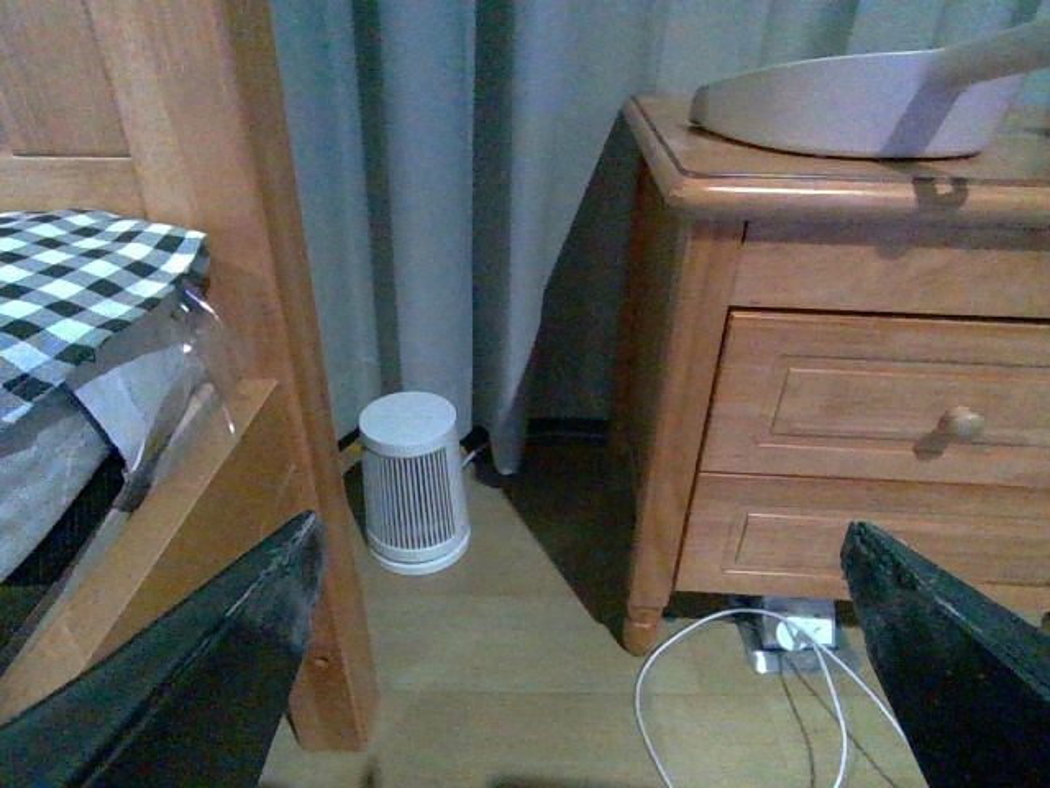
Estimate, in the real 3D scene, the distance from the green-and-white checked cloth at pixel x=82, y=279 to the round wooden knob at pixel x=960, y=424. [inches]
22.7 inches
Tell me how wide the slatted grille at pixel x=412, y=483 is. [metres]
0.105 metres
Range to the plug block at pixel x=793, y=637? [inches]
28.6 inches
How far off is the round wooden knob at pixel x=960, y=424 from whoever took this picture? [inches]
19.7 inches
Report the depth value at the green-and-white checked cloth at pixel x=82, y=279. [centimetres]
29.1 centimetres
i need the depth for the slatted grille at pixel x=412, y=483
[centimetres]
77.1 centimetres
